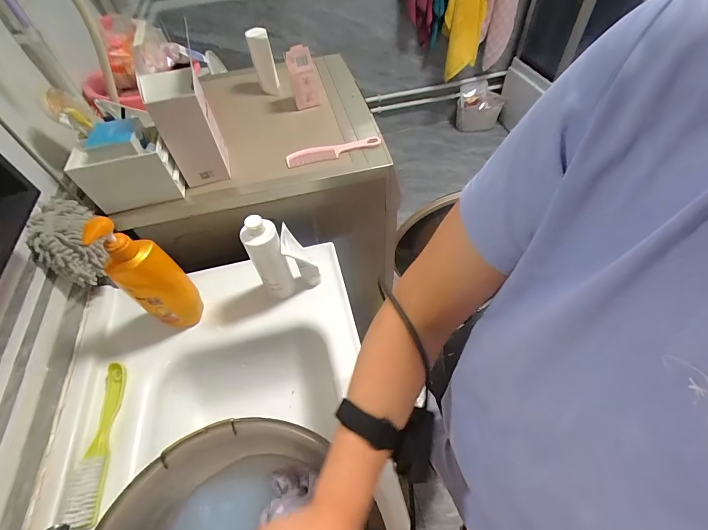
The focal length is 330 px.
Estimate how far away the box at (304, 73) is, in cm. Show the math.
Opposite edges: (295, 45), (310, 107)
Actual size: about 15.5 cm
Size in pixels = sqrt((310 - 295)^2 + (107 - 45)^2) = 64 px
Depth = focal length * actual size / size in pixels = 330 * 15.5 / 64 = 79.9 cm
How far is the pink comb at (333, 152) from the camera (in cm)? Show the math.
Opposite edges: (286, 161), (381, 141)
Actual size: about 21.7 cm
Size in pixels = sqrt((381 - 286)^2 + (161 - 141)^2) = 97 px
Depth = focal length * actual size / size in pixels = 330 * 21.7 / 97 = 73.8 cm
